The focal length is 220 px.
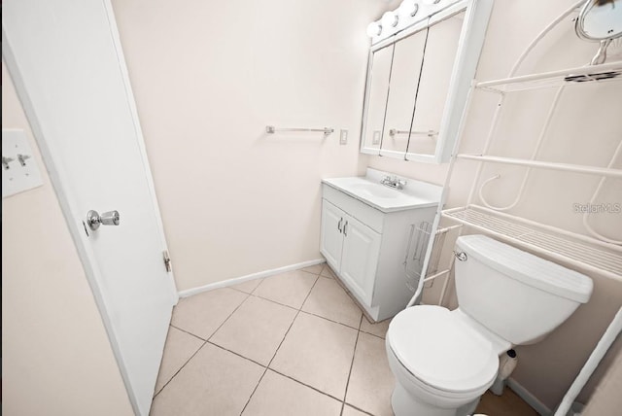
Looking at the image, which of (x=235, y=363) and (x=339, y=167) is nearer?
(x=235, y=363)

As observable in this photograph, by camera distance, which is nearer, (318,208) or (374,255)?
(374,255)

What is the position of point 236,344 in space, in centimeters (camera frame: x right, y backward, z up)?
(-44, -132, -82)

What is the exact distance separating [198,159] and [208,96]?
386 mm

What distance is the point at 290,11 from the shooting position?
4.50 ft

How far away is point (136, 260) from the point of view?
102cm

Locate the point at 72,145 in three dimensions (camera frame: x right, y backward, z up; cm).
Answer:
(-70, -65, 18)

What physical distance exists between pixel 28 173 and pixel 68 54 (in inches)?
17.8

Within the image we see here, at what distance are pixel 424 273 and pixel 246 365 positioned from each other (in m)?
1.09

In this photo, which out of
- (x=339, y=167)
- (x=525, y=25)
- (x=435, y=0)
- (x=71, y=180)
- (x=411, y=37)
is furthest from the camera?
(x=339, y=167)

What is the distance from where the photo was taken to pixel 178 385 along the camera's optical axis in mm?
1104

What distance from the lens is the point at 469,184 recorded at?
3.96 feet

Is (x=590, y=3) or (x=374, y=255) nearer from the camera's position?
(x=590, y=3)

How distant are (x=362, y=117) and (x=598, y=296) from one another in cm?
159

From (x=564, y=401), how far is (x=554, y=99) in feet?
3.59

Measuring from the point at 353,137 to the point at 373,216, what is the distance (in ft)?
2.74

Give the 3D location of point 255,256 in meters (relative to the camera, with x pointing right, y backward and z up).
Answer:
(-0.46, -1.82, -0.40)

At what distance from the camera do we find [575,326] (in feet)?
2.97

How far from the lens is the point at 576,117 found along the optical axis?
851 mm

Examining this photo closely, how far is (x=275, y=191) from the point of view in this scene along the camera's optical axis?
1698 mm

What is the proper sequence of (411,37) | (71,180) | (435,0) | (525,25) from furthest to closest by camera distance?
(411,37), (435,0), (525,25), (71,180)

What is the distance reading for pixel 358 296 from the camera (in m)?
1.58

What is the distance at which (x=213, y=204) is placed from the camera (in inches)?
60.8
